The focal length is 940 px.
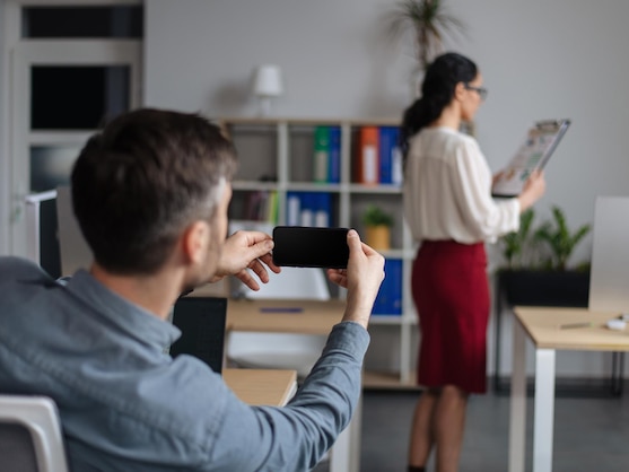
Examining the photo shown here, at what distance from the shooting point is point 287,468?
1.20 meters

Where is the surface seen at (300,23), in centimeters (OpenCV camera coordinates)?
(-8, -131, 579)

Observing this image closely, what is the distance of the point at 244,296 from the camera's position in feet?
13.4

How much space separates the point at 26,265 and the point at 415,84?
4.65 meters

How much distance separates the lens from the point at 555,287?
17.7ft

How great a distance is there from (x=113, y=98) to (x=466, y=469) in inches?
139

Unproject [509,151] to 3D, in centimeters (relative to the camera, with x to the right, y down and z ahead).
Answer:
(119, -51, 572)

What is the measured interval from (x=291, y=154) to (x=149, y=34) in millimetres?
1156

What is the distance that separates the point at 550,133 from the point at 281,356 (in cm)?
150

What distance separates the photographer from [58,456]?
1157mm

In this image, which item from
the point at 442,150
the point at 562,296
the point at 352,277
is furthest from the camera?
the point at 562,296

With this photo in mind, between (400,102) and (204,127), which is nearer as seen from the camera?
(204,127)

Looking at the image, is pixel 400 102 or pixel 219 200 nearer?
pixel 219 200

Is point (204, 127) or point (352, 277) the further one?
point (352, 277)

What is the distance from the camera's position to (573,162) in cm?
574

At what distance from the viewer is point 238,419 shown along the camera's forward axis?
3.71 ft

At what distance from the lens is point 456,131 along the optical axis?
11.7 ft

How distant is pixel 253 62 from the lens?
582cm

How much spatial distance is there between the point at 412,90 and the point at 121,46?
1941 millimetres

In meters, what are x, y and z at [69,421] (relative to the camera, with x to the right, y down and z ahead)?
(-0.30, 0.23, 1.15)

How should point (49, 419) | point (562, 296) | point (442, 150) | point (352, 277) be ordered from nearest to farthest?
1. point (49, 419)
2. point (352, 277)
3. point (442, 150)
4. point (562, 296)

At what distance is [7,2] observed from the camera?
20.3 ft

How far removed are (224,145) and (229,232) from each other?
151 inches
